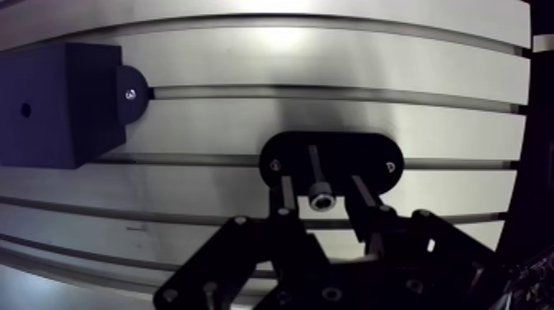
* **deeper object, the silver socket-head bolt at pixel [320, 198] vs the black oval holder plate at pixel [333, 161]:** the black oval holder plate
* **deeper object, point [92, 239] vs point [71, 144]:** point [92, 239]
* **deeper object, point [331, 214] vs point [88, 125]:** point [331, 214]
